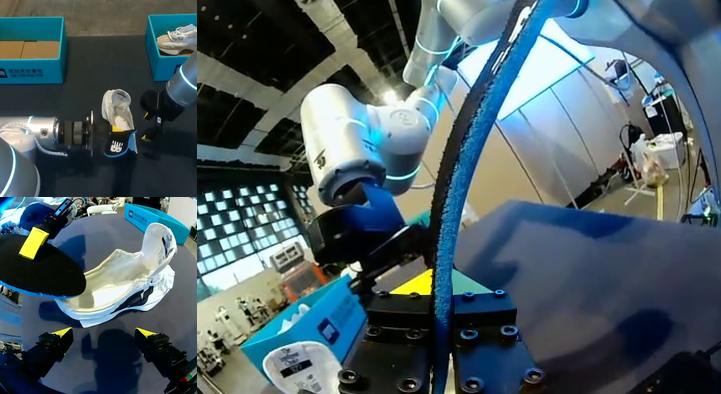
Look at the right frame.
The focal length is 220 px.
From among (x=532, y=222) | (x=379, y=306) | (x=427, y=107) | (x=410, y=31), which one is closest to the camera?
(x=379, y=306)

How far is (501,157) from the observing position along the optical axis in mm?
2073

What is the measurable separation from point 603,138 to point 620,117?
459 mm

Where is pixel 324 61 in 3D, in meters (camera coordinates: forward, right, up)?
(3.481, -2.917, 2.952)

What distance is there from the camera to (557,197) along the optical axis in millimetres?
2166

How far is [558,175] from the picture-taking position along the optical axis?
2138 millimetres

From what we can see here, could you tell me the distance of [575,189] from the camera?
2.180 meters

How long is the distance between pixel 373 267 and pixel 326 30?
4834 mm

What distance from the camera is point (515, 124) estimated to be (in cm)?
204.9

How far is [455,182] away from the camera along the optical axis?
0.227 feet

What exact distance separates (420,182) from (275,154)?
19.229 feet

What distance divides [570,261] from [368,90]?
6.372 meters

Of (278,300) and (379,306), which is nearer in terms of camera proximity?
(379,306)

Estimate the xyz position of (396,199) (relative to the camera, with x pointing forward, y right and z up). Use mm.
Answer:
(2230, -643, -30)

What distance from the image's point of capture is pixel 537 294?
30.0 centimetres

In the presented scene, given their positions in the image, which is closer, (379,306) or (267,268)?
(379,306)

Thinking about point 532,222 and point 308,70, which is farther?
point 308,70

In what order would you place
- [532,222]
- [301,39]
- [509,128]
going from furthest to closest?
[301,39] → [509,128] → [532,222]

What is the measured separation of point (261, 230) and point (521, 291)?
7.269m

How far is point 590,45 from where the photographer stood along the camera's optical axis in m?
0.361

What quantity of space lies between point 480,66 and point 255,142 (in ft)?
19.275

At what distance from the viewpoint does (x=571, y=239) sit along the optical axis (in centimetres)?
37.4

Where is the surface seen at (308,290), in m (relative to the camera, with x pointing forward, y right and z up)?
(2.690, -2.364, -1.541)
